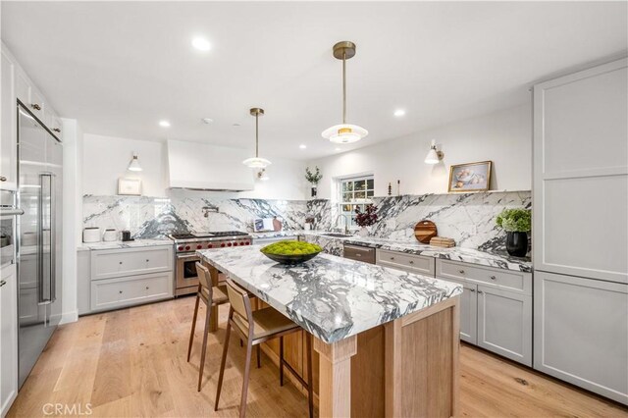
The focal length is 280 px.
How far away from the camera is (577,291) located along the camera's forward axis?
197cm

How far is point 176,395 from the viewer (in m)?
1.93

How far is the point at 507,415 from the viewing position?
1750 millimetres

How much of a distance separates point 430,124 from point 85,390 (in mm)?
4009

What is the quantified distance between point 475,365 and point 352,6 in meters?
2.74

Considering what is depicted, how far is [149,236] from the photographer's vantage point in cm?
416

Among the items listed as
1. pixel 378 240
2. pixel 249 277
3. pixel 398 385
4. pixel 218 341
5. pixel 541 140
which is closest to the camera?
pixel 398 385

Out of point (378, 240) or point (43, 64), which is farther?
point (378, 240)

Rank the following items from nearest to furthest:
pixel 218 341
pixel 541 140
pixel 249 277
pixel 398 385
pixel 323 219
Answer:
pixel 398 385, pixel 249 277, pixel 541 140, pixel 218 341, pixel 323 219

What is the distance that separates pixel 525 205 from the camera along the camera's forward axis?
2.69 meters

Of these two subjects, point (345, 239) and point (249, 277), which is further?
point (345, 239)

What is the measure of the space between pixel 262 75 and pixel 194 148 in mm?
2409

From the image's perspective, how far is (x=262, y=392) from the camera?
1.95m

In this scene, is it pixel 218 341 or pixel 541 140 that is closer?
pixel 541 140

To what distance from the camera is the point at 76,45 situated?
5.70 ft

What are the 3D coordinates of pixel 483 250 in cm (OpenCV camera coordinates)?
(179, 44, 294)

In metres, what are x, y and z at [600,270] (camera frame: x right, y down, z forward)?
(1.94, 0.42, 1.88)

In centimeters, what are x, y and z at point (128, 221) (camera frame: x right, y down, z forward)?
(-270, 18, 402)

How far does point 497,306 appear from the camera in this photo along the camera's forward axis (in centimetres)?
235

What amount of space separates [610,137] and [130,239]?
511cm

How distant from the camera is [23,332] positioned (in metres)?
1.95

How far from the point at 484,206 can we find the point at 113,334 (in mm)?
4105

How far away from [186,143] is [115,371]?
115 inches
